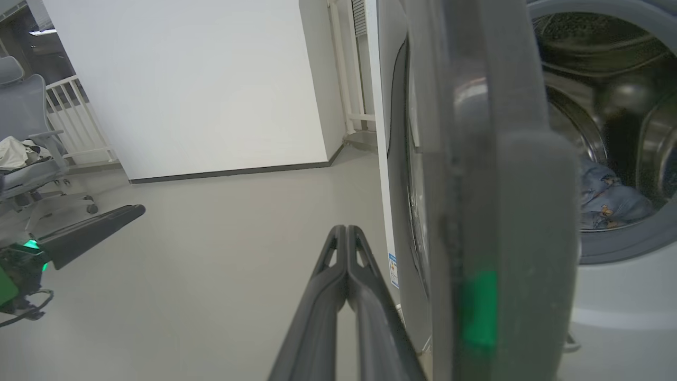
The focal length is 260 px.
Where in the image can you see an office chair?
[24, 106]

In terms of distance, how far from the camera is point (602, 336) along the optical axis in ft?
0.944

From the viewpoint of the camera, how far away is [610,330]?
28.0 centimetres

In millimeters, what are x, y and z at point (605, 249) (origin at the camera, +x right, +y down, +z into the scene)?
(297, 66, 277)

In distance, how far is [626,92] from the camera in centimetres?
42.2

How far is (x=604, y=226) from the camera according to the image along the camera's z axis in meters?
0.329

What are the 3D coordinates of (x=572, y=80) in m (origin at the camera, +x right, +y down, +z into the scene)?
(0.450, -0.213, 0.482)

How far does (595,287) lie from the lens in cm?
29.6

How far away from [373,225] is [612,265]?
2.328 ft

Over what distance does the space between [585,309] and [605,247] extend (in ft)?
0.294

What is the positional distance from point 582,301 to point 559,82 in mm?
421

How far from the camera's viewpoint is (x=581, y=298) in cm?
31.1

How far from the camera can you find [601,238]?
0.931 ft

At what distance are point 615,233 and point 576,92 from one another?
352 mm

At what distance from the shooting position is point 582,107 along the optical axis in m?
0.492
